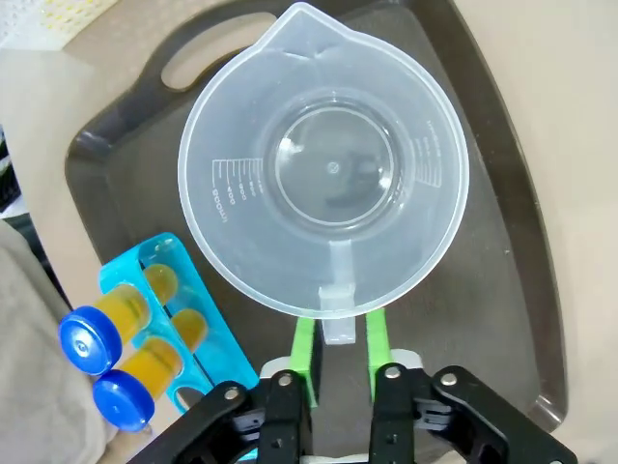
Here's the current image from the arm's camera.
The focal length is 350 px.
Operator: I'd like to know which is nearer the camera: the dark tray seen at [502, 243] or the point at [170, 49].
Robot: The point at [170, 49].
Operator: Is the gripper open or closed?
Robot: The gripper is partly open, with a gap between its green fingertips.
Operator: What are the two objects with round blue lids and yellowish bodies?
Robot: Capped plastic tubes
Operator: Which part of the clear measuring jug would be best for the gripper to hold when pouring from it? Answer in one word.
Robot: Handle
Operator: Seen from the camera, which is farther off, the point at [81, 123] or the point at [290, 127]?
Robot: The point at [81, 123].
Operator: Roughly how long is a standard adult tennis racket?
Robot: A standard adult tennis racket is about 69 centimetres (27 inches) long.
